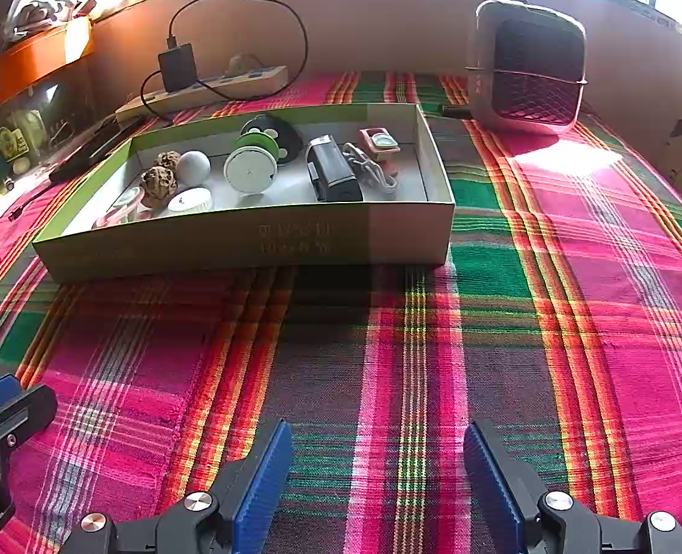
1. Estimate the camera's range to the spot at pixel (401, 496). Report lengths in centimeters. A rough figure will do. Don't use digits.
ten centimetres
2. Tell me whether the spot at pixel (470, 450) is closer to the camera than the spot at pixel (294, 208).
yes
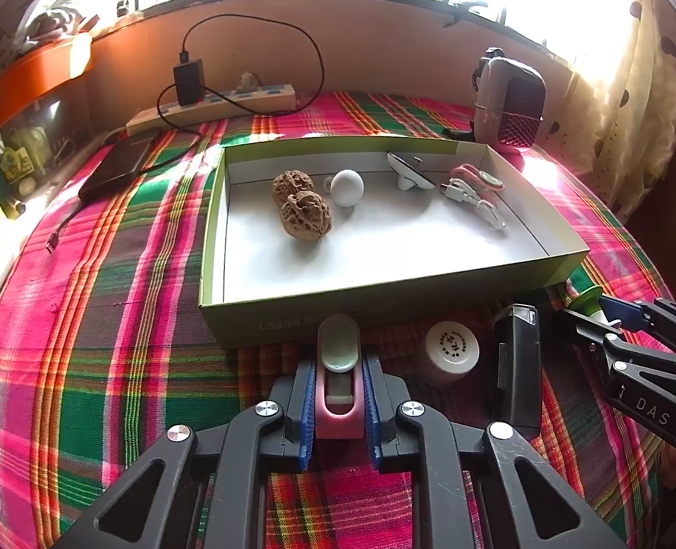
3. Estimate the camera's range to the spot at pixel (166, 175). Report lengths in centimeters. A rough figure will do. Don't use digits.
twenty-three centimetres
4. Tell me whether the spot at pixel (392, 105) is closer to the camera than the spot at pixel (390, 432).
no
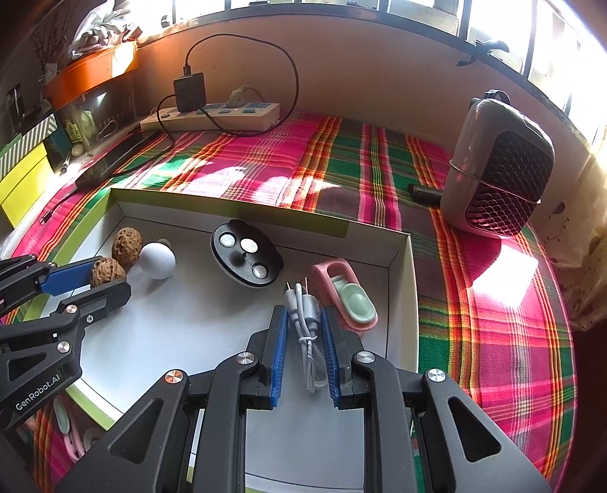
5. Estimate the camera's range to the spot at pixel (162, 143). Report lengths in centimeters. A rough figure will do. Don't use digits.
twenty-nine centimetres
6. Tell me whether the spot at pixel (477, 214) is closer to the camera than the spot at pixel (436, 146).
yes
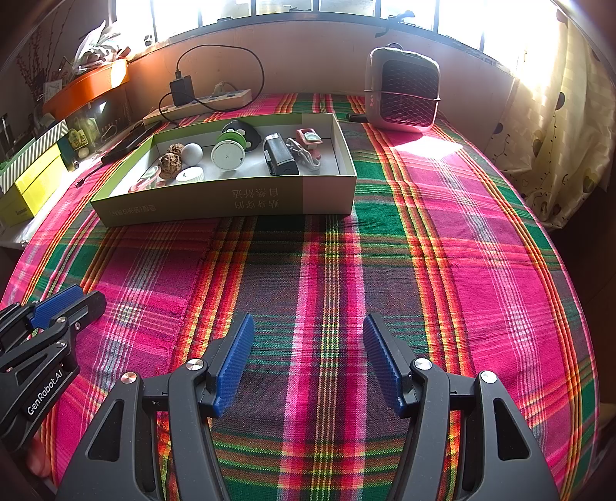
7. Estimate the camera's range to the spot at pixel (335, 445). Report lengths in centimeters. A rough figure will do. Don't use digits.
nine centimetres
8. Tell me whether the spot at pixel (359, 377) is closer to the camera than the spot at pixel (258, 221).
yes
